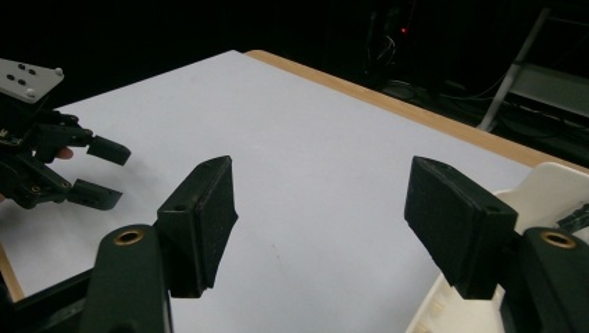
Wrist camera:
the spot at pixel (493, 179) z distance from camera: 15 inches.
closer to camera (the spot at pixel (446, 246) vs the spot at pixel (99, 174)): The spot at pixel (446, 246).
camera depth of the spot at pixel (74, 239): 12 inches.
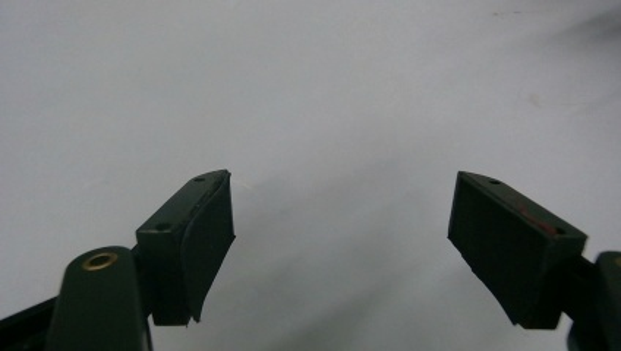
the spot at pixel (57, 32) z distance from camera: 8 inches.
closer to camera (the spot at pixel (69, 321) vs the spot at pixel (10, 173)): The spot at pixel (69, 321).
camera depth of the spot at pixel (564, 29): 8 inches.
